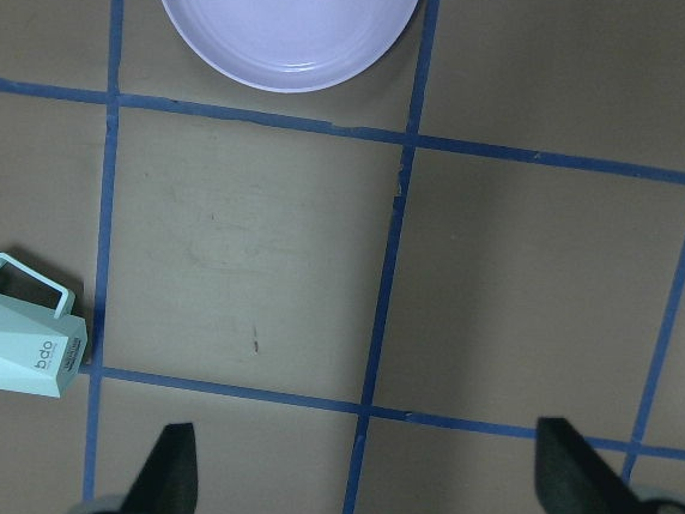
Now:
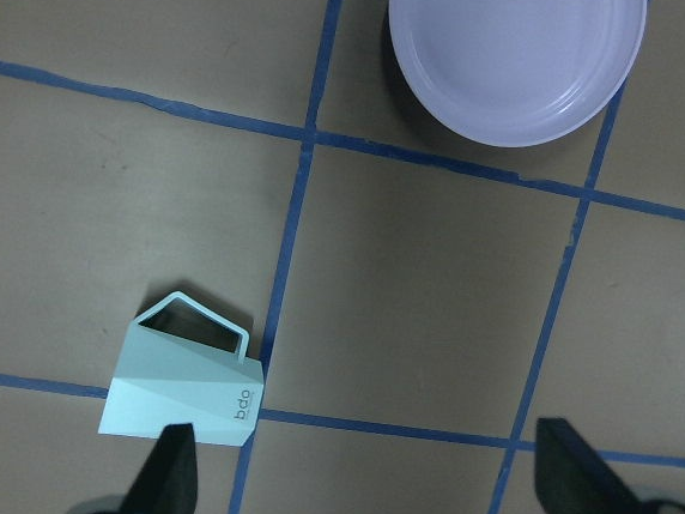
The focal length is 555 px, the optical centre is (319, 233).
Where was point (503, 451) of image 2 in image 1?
[355, 416]
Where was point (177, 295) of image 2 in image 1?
[1, 256]
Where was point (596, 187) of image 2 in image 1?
[420, 132]
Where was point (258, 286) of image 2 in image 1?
[83, 248]
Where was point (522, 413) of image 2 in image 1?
[371, 376]
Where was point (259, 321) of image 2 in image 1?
[89, 283]
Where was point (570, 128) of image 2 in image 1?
[361, 68]
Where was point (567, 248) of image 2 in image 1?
[396, 199]
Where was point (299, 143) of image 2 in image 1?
[105, 106]
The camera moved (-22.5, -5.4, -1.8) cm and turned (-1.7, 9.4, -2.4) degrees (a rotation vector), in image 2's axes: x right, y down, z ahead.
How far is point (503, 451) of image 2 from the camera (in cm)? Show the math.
Same point in image 1: (355, 416)
Lens distortion: small
Corrected for the turn = (355, 416) rotated by (1.7, -9.4, 2.4) degrees = (256, 398)
Parallax in x = 256 - 503 = -247 px
Pixels from centre = 256 - 319 = -63 px
Depth = (focal length · move right - pixels from centre · move ahead) / parallax = (555 · (-22.5) - (-63) · (-1.8)) / (-247) = (-12487.5 - 113.4) / (-247) = -12600.9 / (-247) = 51.0 cm
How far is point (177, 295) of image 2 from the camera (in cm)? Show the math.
Same point in image 1: (1, 256)
Lens distortion: small
Corrected for the turn = (1, 256) rotated by (1.7, -9.4, 2.4) degrees = (-134, 224)
Parallax in x = -134 - 177 = -311 px
Pixels from centre = -134 - 319 = -453 px
Depth = (focal length · move right - pixels from centre · move ahead) / parallax = (555 · (-22.5) - (-453) · (-1.8)) / (-311) = (-12487.5 - 815.4) / (-311) = -13302.9 / (-311) = 42.8 cm
